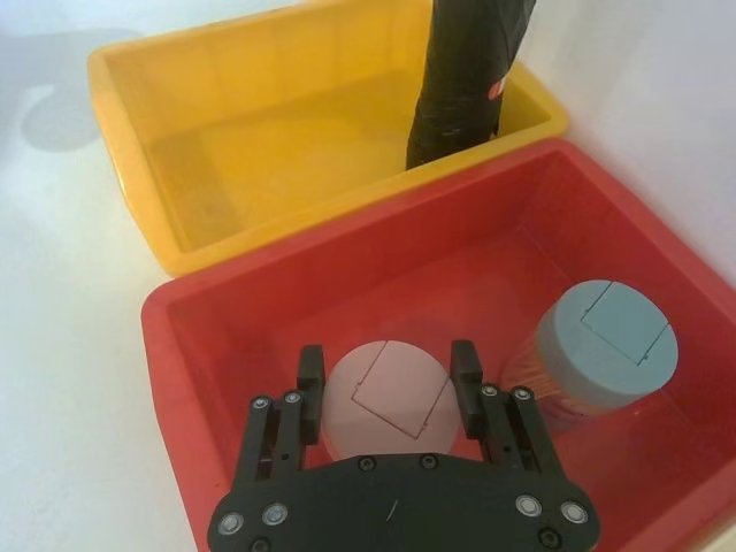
(1) Width of the grey-blue-lidded container greater than 3 centimetres? Return a boolean. Answer null if you can't see it.
Solution: True
(2) Is there a pink-lidded round container in this image? Return a boolean.
Solution: True
